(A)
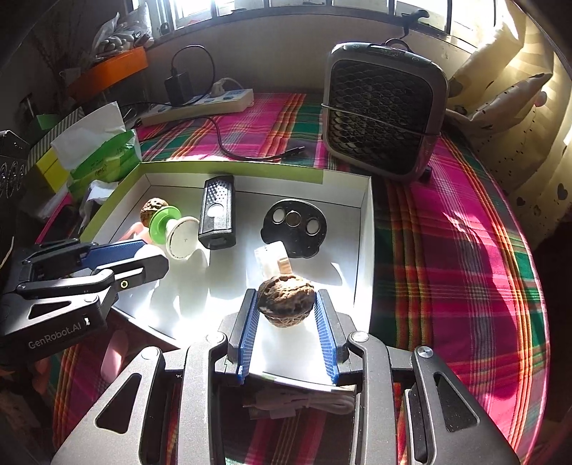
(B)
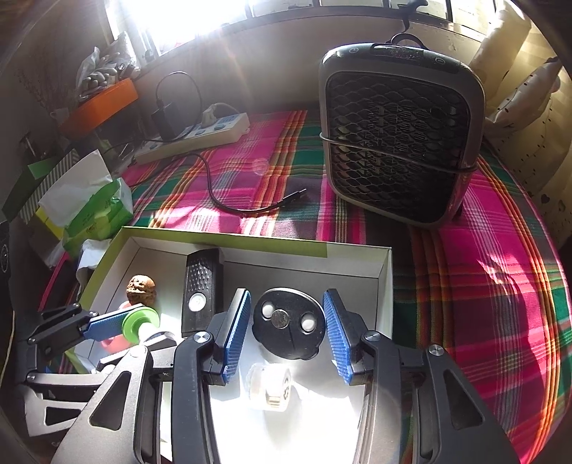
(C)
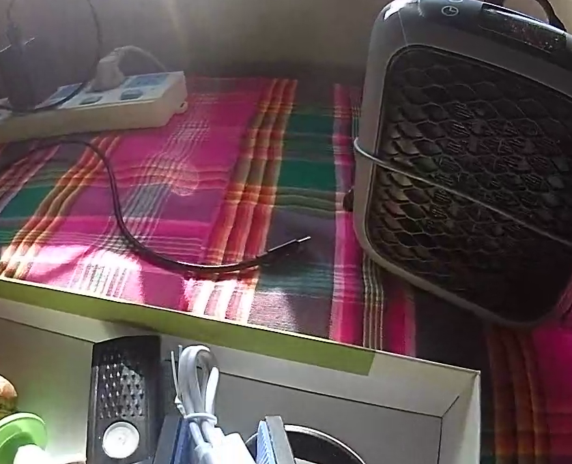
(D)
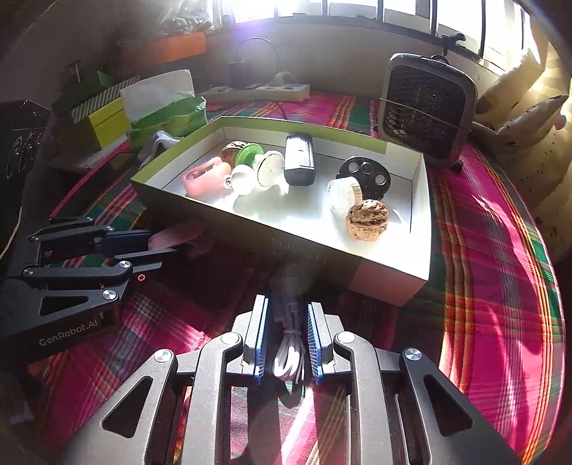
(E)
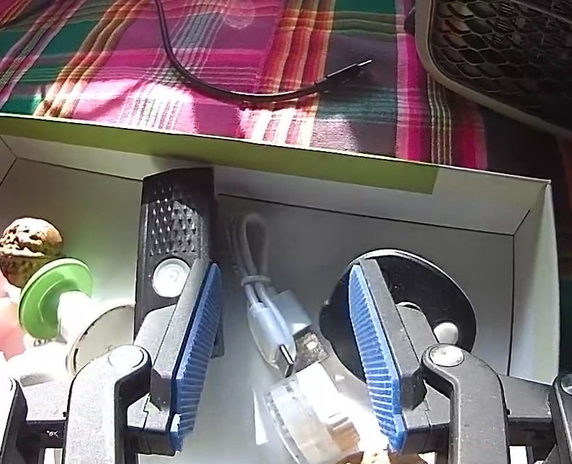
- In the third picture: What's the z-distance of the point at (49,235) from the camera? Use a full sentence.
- In camera coordinates, the point at (49,235) has a depth of 22.8 centimeters.
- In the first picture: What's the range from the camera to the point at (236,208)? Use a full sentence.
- The photo places the point at (236,208) at a depth of 19.0 centimeters.
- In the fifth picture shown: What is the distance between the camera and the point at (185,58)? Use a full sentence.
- From where the picture was taken, the point at (185,58) is about 22.3 centimeters away.
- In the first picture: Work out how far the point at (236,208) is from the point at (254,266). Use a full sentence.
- Going straight from the point at (236,208) to the point at (254,266) covers 6.1 centimeters.
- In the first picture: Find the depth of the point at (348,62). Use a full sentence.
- The z-distance from the camera to the point at (348,62) is 13.7 centimeters.
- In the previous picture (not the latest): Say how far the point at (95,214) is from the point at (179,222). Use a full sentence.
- The straight-line distance between the point at (95,214) and the point at (179,222) is 15.7 centimeters.
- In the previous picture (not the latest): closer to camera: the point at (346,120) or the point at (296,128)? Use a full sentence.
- The nearer to the camera, of the point at (346,120) and the point at (296,128), is the point at (296,128).
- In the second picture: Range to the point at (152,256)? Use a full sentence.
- The range from the camera to the point at (152,256) is 19.4 centimeters.
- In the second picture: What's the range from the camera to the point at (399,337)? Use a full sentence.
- From the lens, the point at (399,337) is about 11.3 centimeters away.
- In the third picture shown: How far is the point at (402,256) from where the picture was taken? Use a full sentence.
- Seen from the camera, the point at (402,256) lies at a depth of 18.3 centimeters.
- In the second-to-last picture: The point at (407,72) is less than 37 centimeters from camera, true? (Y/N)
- Y
